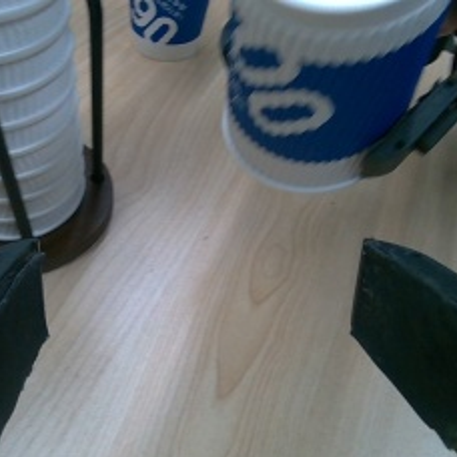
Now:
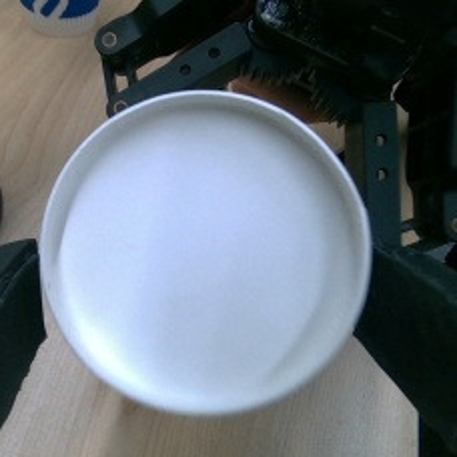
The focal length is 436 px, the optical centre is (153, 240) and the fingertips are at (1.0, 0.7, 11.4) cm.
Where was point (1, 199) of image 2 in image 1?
[112, 199]
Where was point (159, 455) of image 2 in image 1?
[249, 438]
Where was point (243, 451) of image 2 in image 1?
[327, 448]
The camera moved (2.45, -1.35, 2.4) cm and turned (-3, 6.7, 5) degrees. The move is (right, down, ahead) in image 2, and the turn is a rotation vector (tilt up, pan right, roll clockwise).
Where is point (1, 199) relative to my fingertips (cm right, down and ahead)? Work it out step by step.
Match in image 1: (112, 199)
Lens distortion: small
Corrected for the turn = (112, 199) rotated by (3, -6.7, -5) degrees = (55, 181)
Parallax in x = 55 - 1 = 54 px
Pixels from centre = 55 - 153 = -98 px
Depth = (focal length * move right - pixels from centre * move ahead) / parallax = (436 * 2.45 - (-98) * 2.4) / 54 = (1068.2 - (-235.2)) / 54 = 1303.4 / 54 = 24.1 cm
Right of the camera = (x - centre x) * depth / focal length = (1 - 153) * 24.1 / 436 = -8.4 cm
Down from the camera = (y - centre y) * depth / focal length = (199 - 240) * 24.1 / 436 = -2.3 cm
From the fingertips = (right, down, depth) - fingertips = (-8.4, -2.3, 24.1) - (1.0, 0.7, 11.4) = (-9.4, -3.0, 12.7) cm
Is that point where the fingertips would close? no
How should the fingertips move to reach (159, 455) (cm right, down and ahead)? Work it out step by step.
Match in image 1: (249, 438)
Lens distortion: small
Corrected for the turn = (249, 438) rotated by (3, -6.7, -5) degrees = (210, 401)
Parallax in y = 401 - 455 = -54 px
Pixels from centre = 401 - 240 = 161 px
Depth = (focal length * move down - pixels from centre * move ahead) / parallax = (436 * (-1.35) - 161 * 2.4) / (-54) = (-588.6 - 386.4) / (-54) = -975 / (-54) = 18.1 cm
Right of the camera = (x - centre x) * depth / focal length = (159 - 153) * 18.1 / 436 = 0.2 cm
Down from the camera = (y - centre y) * depth / focal length = (455 - 240) * 18.1 / 436 = 8.9 cm
From the fingertips = (right, down, depth) - fingertips = (0.2, 8.9, 18.1) - (1.0, 0.7, 11.4) = (-0.8, 8.2, 6.7) cm
Is that point where the fingertips would close? no
